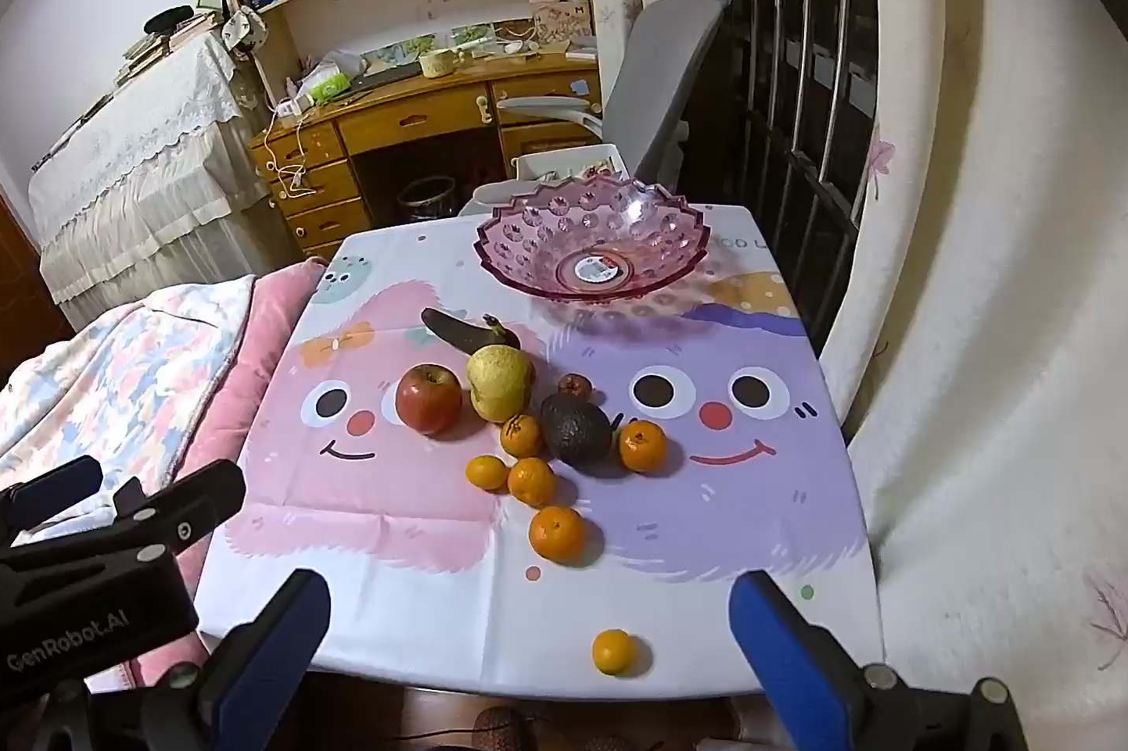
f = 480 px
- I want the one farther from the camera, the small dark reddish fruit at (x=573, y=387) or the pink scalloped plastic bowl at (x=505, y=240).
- The pink scalloped plastic bowl, I'd say.
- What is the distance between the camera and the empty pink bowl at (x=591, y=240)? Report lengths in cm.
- Around 61.7 cm.
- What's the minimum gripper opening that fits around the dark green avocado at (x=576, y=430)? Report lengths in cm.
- Around 7.2 cm, I'd say.
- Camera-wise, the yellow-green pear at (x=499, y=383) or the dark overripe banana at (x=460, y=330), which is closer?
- The yellow-green pear, by the look of it.
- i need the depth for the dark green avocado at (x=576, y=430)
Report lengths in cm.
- Roughly 39.8 cm from the viewpoint.
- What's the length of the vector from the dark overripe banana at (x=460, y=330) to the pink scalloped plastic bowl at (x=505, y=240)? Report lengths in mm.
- I'd say 153 mm.
